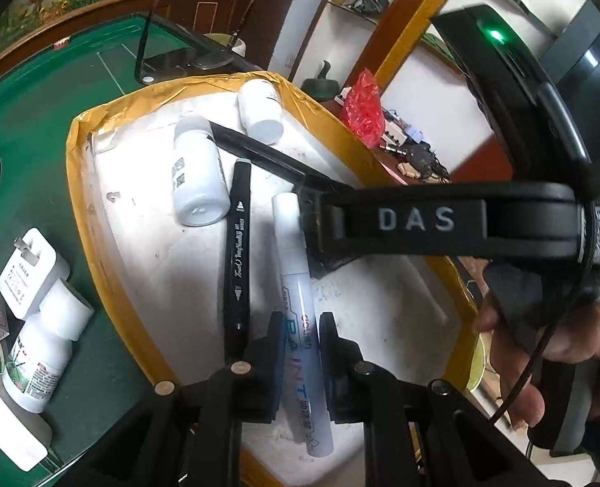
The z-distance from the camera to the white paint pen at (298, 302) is 0.114 m.
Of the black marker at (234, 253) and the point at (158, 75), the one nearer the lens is the black marker at (234, 253).
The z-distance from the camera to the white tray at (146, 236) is 0.137 m.
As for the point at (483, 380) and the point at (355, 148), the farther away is the point at (483, 380).
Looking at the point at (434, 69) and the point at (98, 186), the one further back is the point at (434, 69).
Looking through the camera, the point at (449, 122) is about 0.891 m away.
